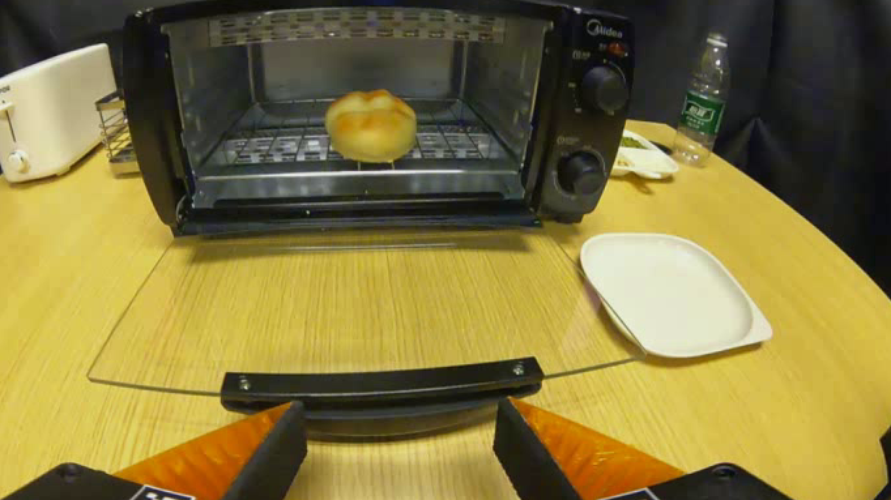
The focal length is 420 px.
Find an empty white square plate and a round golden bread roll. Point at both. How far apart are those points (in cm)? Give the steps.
Empty white square plate: pixel (673, 294), depth ≈ 24.4 cm
Round golden bread roll: pixel (371, 125), depth ≈ 27.5 cm
Offset across the image ≈ 24.5 cm
Depth offset = 27.5 - 24.4 = 3.1 cm
Straight-line distance = √(offset across the image² + depth offset²) = √(24.5² + 3.1²) = 24.7 cm
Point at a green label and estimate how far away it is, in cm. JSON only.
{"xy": [702, 99], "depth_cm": 39.8}
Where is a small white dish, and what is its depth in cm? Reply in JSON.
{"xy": [644, 154], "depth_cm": 42.2}
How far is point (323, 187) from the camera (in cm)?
29.3
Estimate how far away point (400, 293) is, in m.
0.250
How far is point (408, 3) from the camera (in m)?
0.199
